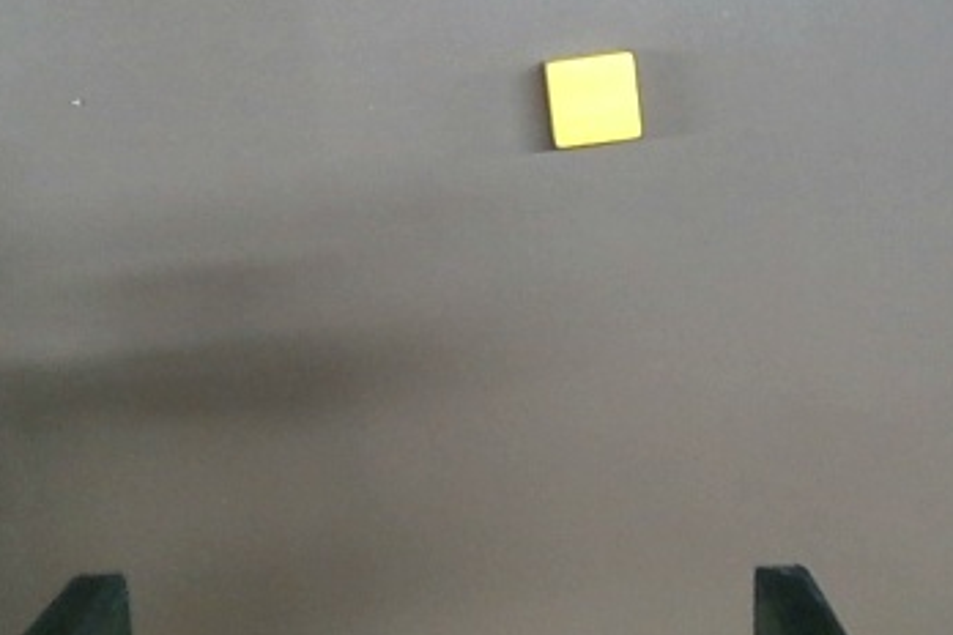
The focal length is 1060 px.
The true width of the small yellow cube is 5.4 centimeters.
